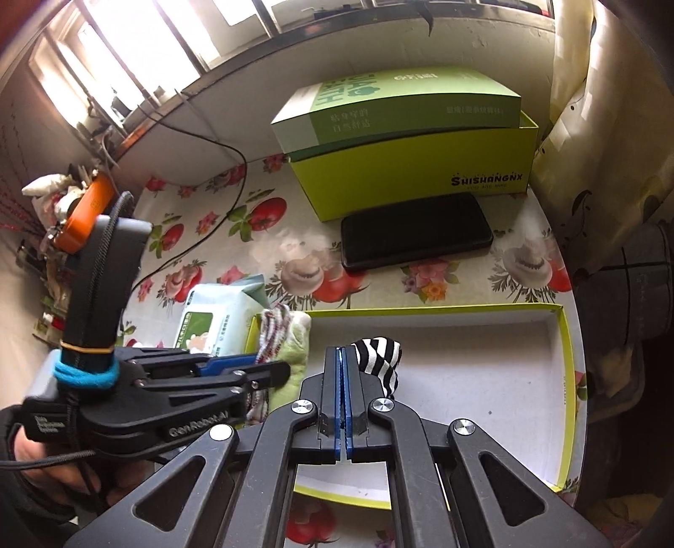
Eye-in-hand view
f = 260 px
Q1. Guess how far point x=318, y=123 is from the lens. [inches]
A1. Roughly 8.0 inches from the viewpoint.

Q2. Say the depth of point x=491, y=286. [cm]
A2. Estimated at 21.5 centimeters.

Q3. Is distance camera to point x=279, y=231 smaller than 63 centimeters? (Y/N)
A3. Y

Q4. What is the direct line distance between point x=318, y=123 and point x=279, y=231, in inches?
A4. Estimated: 6.6 inches.

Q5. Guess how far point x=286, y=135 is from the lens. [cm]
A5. Around 21.2 centimeters.

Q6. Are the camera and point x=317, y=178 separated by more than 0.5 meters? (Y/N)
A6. N

